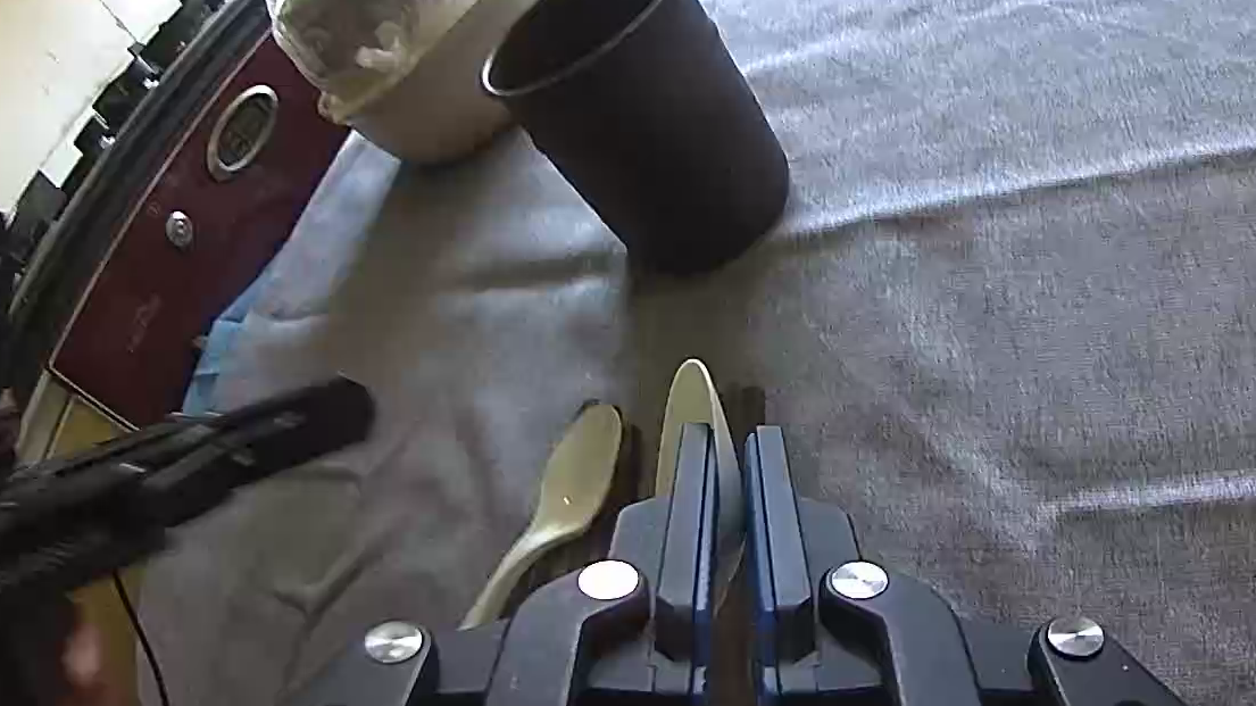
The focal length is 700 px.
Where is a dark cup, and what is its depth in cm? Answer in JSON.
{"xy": [618, 76], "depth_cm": 20.5}
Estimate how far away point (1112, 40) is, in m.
0.244
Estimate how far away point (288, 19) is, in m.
0.351
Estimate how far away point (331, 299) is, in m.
0.412
